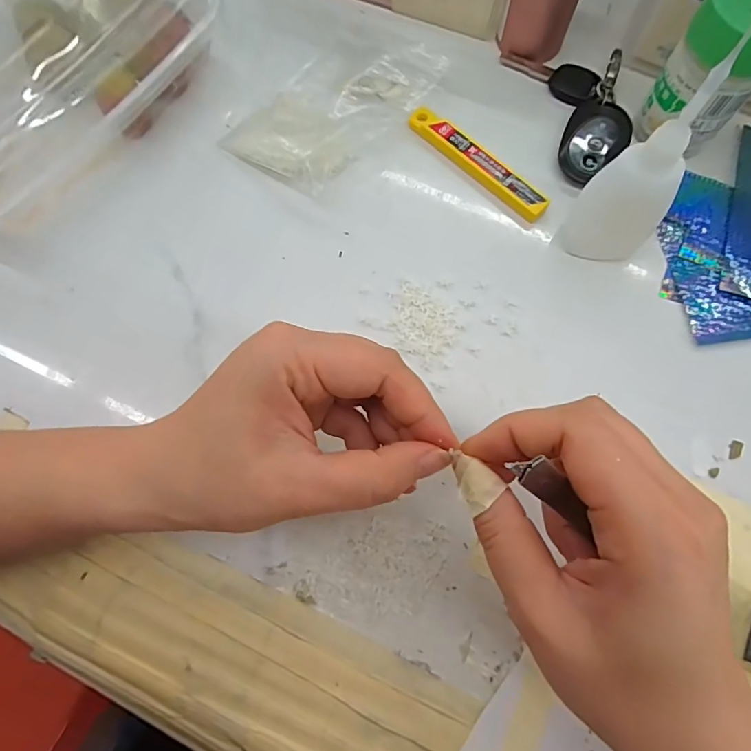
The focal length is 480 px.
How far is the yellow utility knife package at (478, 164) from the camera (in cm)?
29.5
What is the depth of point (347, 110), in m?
0.29
